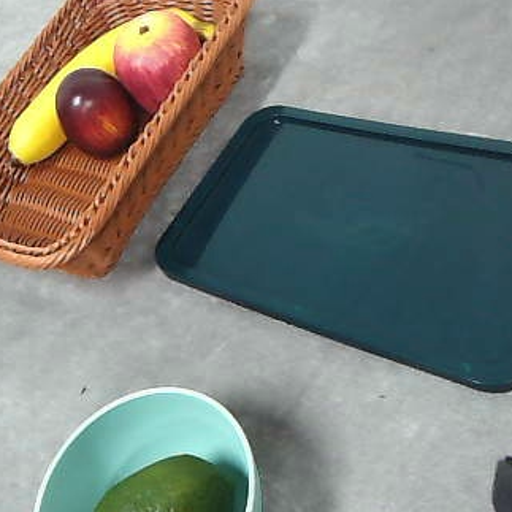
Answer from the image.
<question>Swinging the camera right or left would put the dark green tray at (x=401, y=241) farther from the centre of view. Which is it?</question>
<answer>Left</answer>
<question>Which half of the photo would a careless crop have to discard to lose the part of the teal bowl at (x=73, y=473), right or left?</question>
<answer>Left</answer>
<question>If this photo were printed as a transparency, would the dark green tray at (x=401, y=241) appear on the left or right when viewed face-down?</question>
<answer>Left</answer>
